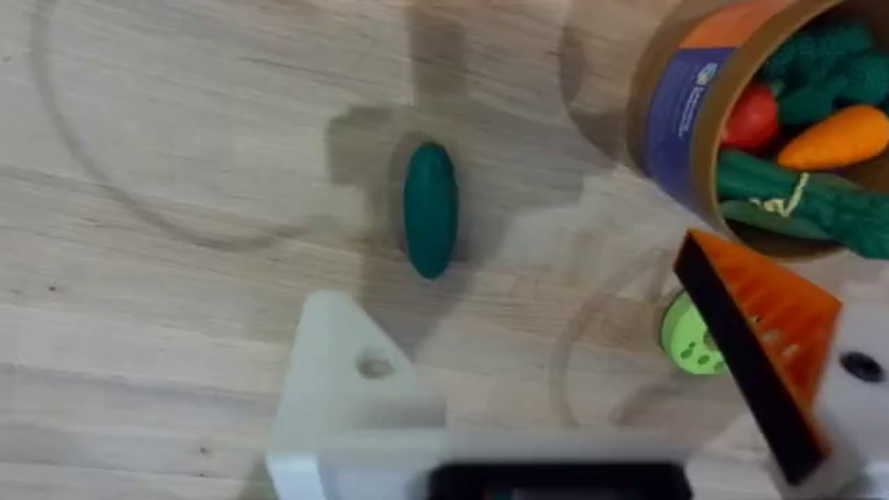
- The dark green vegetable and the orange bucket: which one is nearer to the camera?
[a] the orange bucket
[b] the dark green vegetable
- a
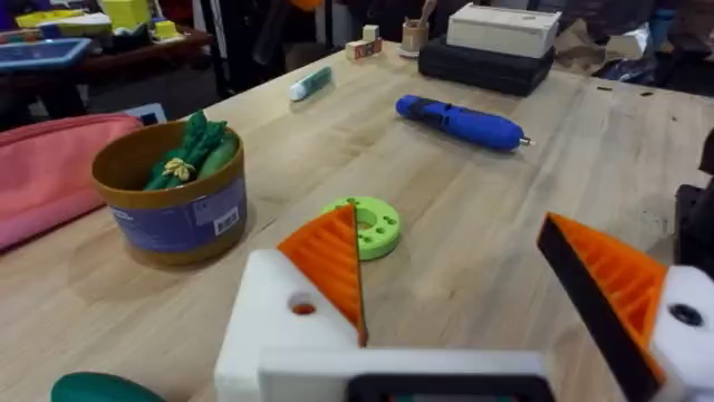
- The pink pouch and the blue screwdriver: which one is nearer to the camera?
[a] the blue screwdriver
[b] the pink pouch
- b
